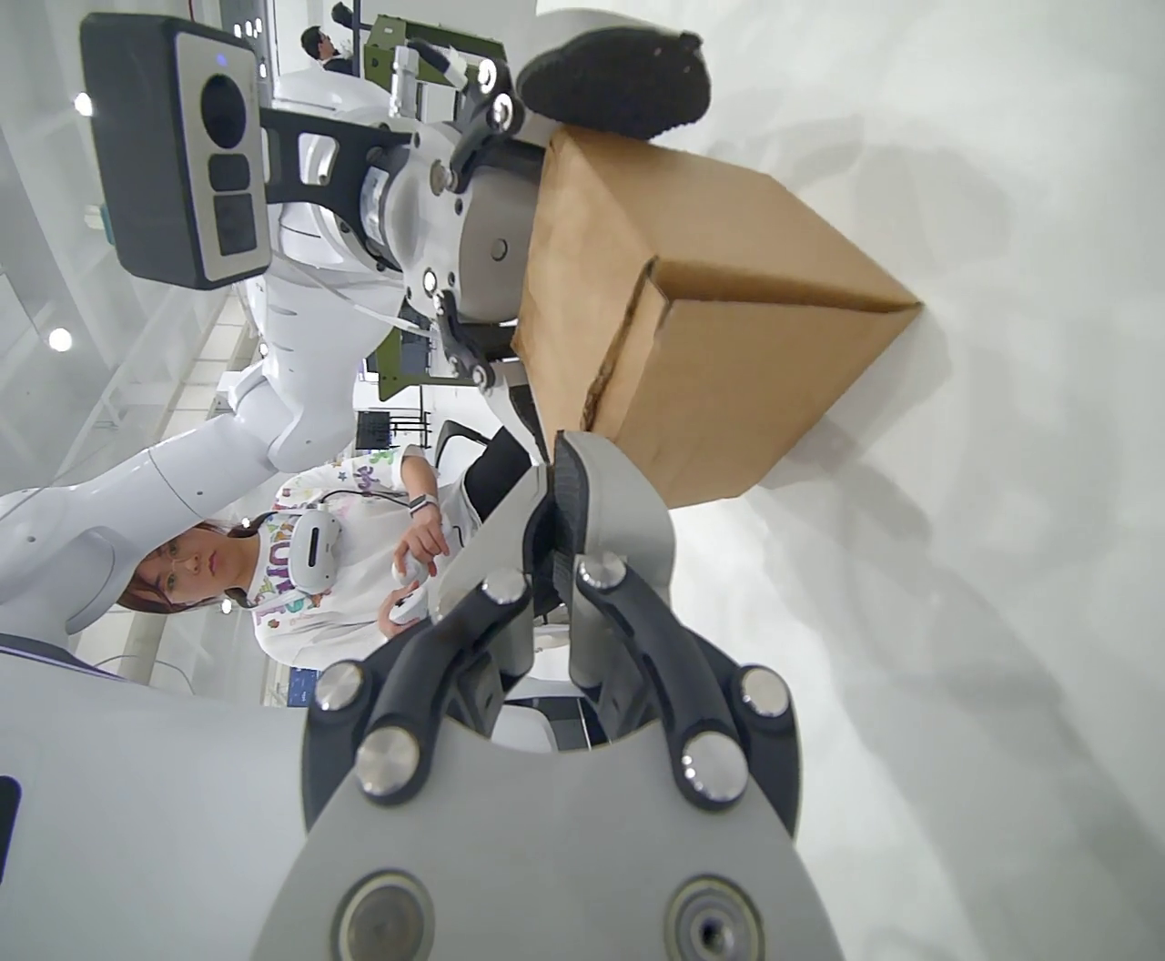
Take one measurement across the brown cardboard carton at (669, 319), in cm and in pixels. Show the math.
Real size ≈ 10.9 cm
Edges: (537, 210), (804, 432)
Size in the image = √((804 - 537)² + (432 - 210)²) = 347 px
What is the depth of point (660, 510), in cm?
9.5
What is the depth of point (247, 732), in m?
0.355
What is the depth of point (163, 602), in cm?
72.5
